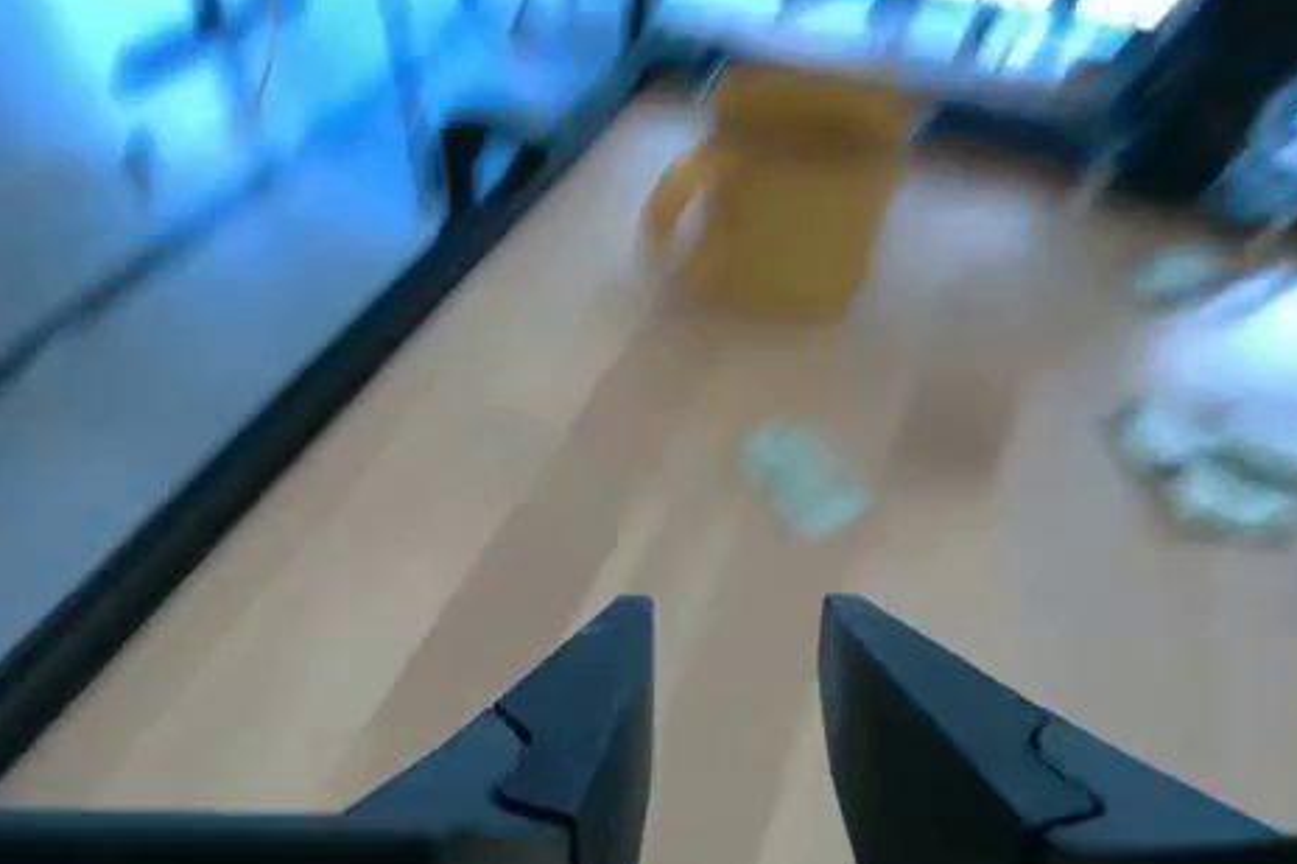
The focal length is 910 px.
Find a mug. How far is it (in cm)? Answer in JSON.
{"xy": [789, 174], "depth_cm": 42.0}
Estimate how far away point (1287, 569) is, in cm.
38.0
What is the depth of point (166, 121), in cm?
232.3
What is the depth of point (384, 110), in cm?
239.7
